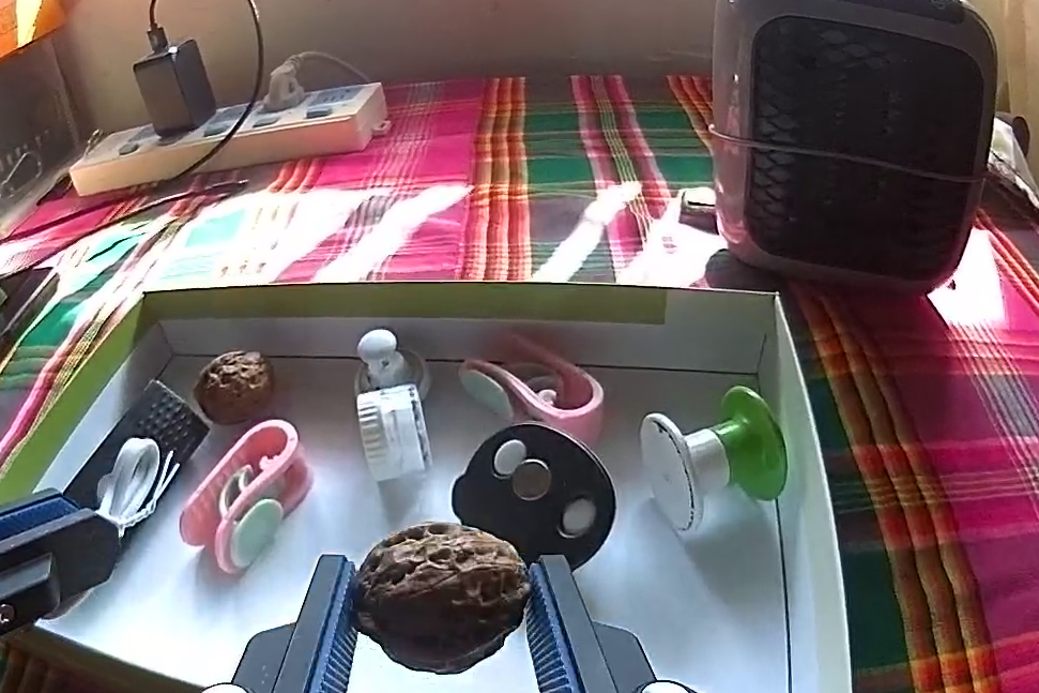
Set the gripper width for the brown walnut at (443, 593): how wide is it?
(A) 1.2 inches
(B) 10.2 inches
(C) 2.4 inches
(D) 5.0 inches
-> (A) 1.2 inches
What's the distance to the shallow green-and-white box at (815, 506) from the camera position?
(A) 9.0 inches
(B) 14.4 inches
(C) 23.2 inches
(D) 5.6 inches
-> (D) 5.6 inches
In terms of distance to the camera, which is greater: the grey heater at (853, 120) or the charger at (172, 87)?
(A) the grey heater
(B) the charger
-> (B) the charger
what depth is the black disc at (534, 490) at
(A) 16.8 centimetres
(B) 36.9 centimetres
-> (A) 16.8 centimetres
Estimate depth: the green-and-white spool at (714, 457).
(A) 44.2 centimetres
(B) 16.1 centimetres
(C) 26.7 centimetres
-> (B) 16.1 centimetres
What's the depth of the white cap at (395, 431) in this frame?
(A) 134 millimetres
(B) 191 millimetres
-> (B) 191 millimetres
